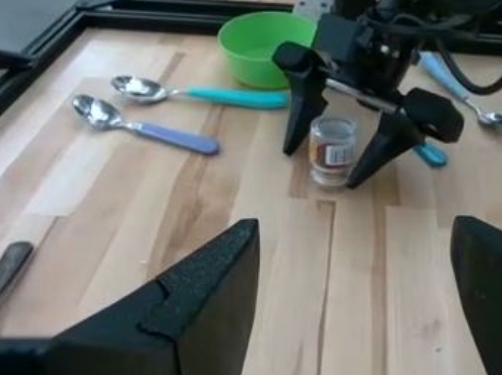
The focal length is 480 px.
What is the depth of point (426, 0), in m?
0.36
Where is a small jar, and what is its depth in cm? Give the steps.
Position in the image: (333, 132)
Edges: (333, 117), (333, 186)
Size in the image = 186 - 117 = 69 px
Real size: about 6.0 cm
Depth = focal length * real size / size in the image = 480 * 6.0 / 69 = 41.7 cm
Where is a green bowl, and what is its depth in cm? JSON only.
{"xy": [253, 34], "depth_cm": 58.3}
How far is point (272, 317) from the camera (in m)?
0.34
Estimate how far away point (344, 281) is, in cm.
35.7
